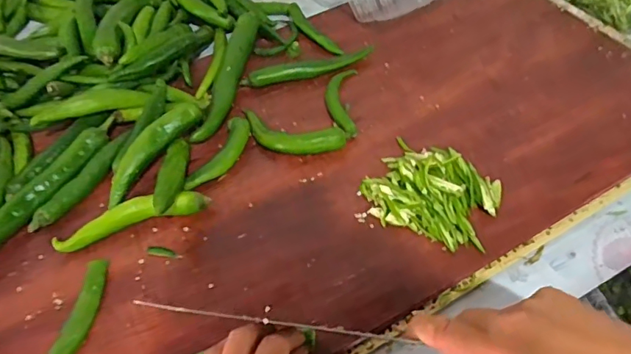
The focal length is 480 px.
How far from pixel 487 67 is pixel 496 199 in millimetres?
175

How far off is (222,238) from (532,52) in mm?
395

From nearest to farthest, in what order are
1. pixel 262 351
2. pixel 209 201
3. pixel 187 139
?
1. pixel 262 351
2. pixel 209 201
3. pixel 187 139

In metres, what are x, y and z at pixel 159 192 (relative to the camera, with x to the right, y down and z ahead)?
(-0.127, 0.013, 0.393)

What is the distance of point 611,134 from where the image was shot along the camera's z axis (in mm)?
468

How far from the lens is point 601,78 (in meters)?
0.508

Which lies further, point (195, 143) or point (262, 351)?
point (195, 143)

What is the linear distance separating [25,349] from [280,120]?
30.2 centimetres

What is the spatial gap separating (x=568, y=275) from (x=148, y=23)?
1.720 feet

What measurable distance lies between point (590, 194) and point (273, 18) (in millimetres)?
411

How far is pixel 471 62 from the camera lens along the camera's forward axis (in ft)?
1.764

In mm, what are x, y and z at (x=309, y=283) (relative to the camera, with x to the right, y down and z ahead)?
(-5, 88, 397)

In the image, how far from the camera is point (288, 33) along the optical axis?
1.939 feet

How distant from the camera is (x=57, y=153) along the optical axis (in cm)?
47.0

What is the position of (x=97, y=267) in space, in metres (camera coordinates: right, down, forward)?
(-0.181, 0.075, 0.400)

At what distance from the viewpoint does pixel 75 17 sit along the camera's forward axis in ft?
1.837

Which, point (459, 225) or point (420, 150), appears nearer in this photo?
point (459, 225)

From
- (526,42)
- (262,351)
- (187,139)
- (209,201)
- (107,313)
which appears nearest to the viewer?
(262,351)

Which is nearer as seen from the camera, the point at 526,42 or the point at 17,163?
the point at 17,163

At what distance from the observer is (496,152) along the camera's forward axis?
46.8 centimetres

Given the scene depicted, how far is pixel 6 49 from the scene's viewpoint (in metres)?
0.541

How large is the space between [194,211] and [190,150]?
0.264 ft

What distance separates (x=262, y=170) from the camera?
0.469 m
